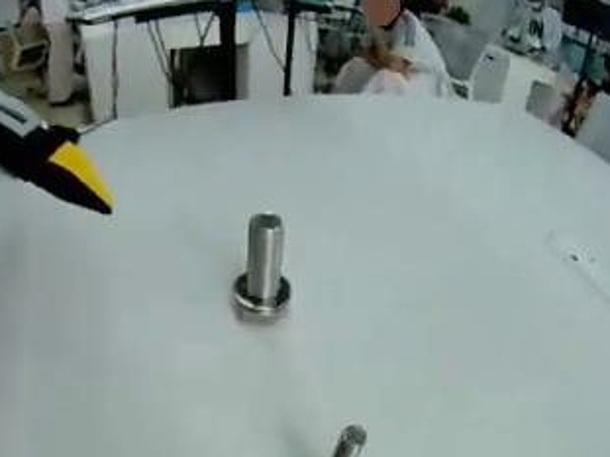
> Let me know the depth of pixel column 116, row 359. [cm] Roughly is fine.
Approx. 21 cm
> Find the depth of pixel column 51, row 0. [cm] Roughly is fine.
Approx. 246 cm
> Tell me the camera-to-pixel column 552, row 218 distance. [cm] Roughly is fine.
Approx. 45 cm
